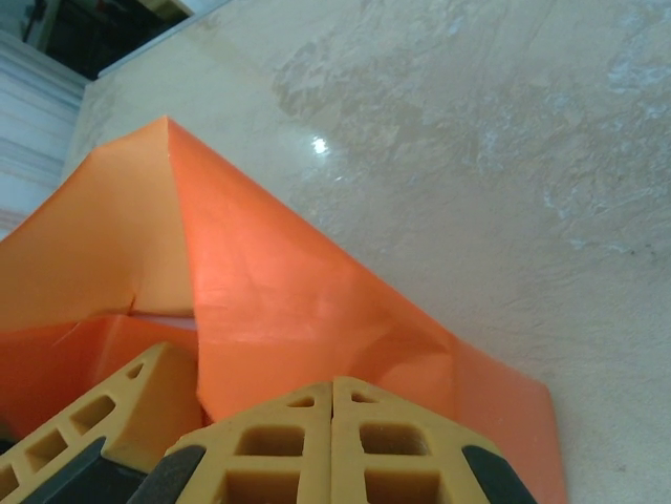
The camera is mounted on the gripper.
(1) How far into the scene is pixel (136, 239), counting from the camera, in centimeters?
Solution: Roughly 12.9 cm.
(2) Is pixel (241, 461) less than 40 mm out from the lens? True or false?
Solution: false
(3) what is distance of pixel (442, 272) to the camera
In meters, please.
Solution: Pixel (442, 272) sits about 0.253 m away.
